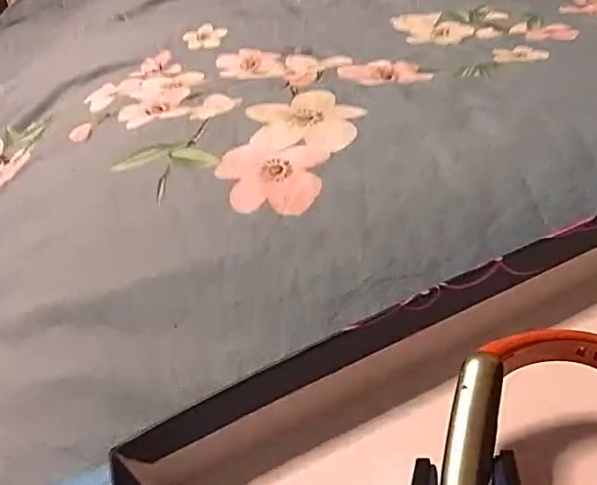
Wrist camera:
**Question:** Hey, which is nearer the camera, the spot at pixel x=361, y=256 or the spot at pixel x=410, y=369?
**Answer:** spot at pixel x=410, y=369

**Question:** Distance, the spot at pixel x=489, y=377 to the spot at pixel x=401, y=330 in centimeters? Just the number.
**Answer:** 4.4

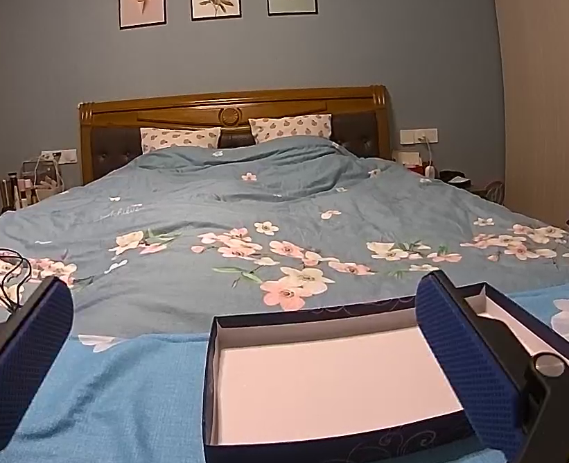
**Question:** Hey, which is nearer the camera, the spot at pixel x=489, y=189 or the spot at pixel x=540, y=76?
**Answer:** spot at pixel x=540, y=76

**Question:** Distance, the spot at pixel x=540, y=76 to the spot at pixel x=267, y=303 in centimeters? Just the number.
**Answer:** 224.6

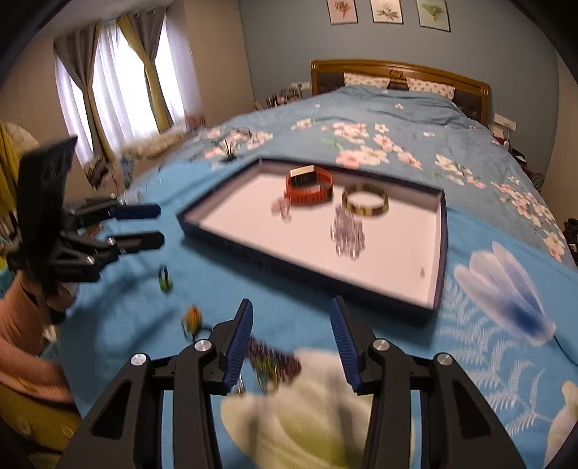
**Question:** Hey, which is nearer the camera, the spot at pixel x=123, y=117 or the spot at pixel x=239, y=93?
**Answer:** spot at pixel x=123, y=117

**Question:** Distance, the spot at pixel x=246, y=289 to the spot at pixel x=123, y=117 in centimeters? Just the number.
**Answer:** 259.5

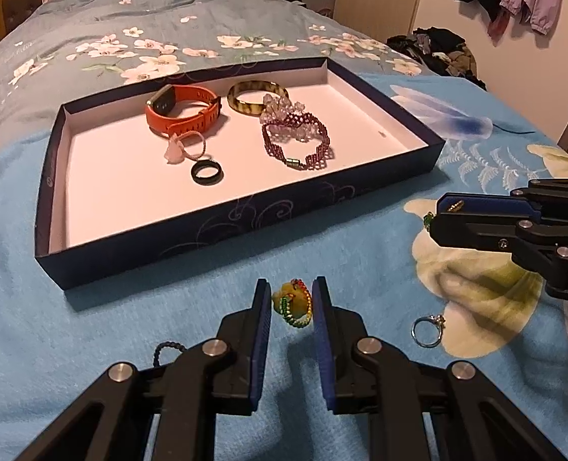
**Question:** Hey, which is nearer the camera, the spot at pixel x=294, y=80 or the spot at pixel x=85, y=205?
**Answer:** spot at pixel x=85, y=205

**Question:** Distance, the spot at pixel x=85, y=205 to the spot at pixel x=163, y=164 in centimeters? Just the number.
**Answer:** 6.8

